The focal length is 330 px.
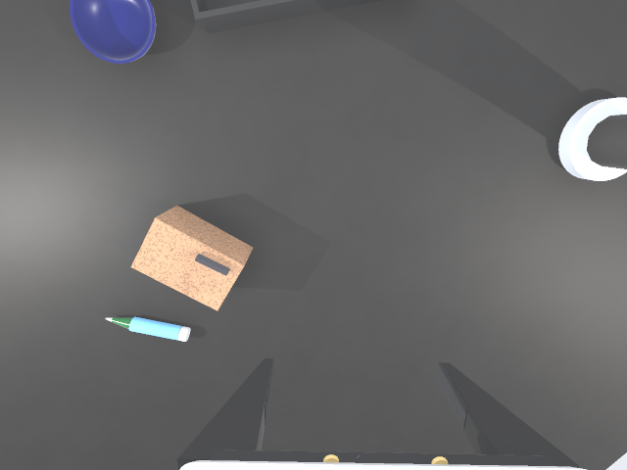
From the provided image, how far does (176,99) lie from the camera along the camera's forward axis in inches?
14.42

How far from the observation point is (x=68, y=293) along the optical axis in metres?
0.432

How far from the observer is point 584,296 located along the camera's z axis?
1.463 ft

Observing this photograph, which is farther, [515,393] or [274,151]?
[515,393]

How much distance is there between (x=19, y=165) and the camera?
0.384m

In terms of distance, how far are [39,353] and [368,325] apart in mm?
456

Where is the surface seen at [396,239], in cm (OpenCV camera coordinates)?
(10.4, 0.6, 41.8)

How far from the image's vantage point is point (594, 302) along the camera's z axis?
0.449 meters

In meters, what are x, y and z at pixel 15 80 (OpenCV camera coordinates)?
(-0.322, -0.167, 0.358)

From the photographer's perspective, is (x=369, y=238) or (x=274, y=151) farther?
(x=369, y=238)

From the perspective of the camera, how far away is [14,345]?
45.4cm

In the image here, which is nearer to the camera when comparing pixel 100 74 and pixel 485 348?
pixel 100 74

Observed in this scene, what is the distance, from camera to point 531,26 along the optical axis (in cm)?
35.1

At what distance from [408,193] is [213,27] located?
0.276m

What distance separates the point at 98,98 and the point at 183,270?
212mm

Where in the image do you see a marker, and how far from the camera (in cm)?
(153, 327), 43.1 cm

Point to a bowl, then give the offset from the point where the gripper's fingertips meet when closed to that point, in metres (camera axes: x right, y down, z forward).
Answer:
[115,27], offset (-0.226, -0.280, 0.176)

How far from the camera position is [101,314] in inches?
17.42

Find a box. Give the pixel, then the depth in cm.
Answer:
(180, 252), 35.3 cm

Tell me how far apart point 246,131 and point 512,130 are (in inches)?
12.04
